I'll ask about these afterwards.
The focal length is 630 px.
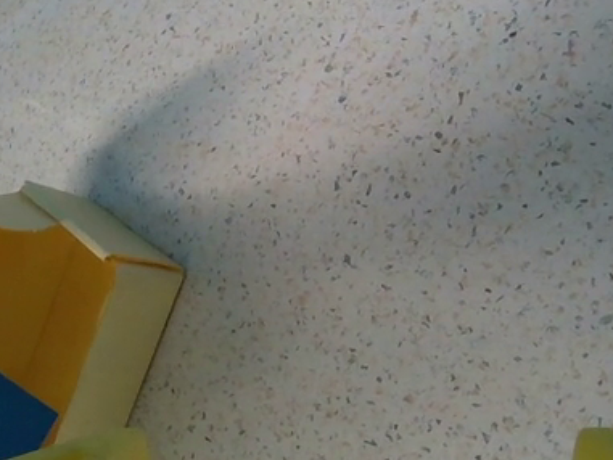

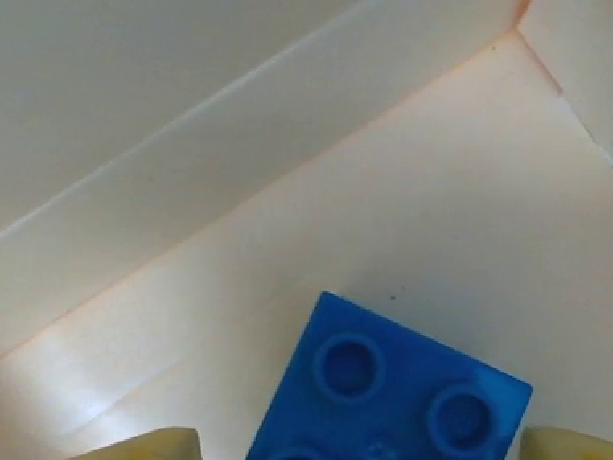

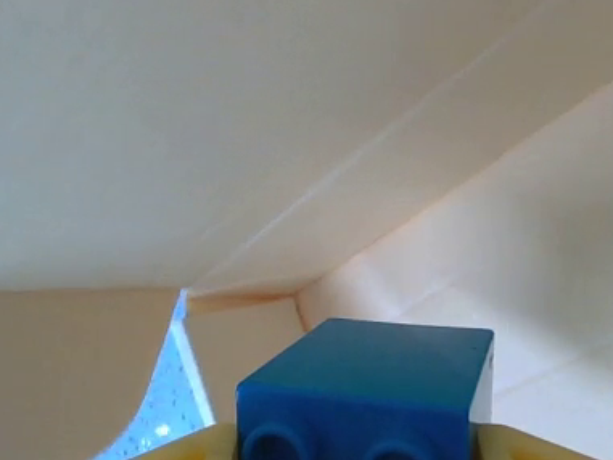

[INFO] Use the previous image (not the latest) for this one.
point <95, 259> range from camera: 116 millimeters
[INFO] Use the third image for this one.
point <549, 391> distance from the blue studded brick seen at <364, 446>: 82 millimeters
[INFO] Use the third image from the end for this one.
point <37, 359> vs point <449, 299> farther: point <37, 359>
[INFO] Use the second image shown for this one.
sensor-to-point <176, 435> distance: 89 millimeters
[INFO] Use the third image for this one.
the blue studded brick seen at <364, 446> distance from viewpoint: 79 millimeters
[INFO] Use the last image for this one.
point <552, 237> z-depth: 144 millimeters
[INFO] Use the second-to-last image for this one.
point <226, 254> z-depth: 130 millimeters
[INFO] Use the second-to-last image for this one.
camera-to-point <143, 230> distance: 117 millimeters
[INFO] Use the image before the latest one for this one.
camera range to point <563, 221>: 123 millimeters
